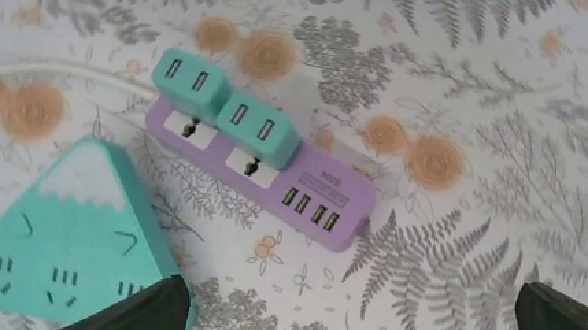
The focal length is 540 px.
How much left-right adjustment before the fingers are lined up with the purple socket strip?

0.9 inches left

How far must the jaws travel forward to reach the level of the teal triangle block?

4.7 inches

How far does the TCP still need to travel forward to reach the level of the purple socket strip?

6.1 inches

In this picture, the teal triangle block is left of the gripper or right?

left

